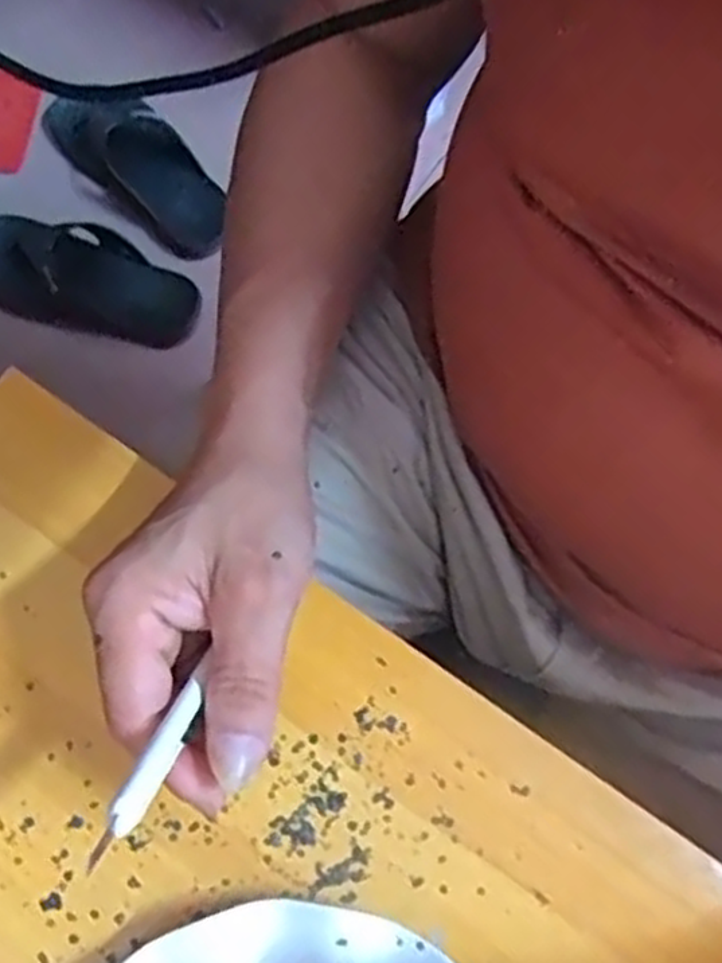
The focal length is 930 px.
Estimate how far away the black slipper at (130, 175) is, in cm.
98.2
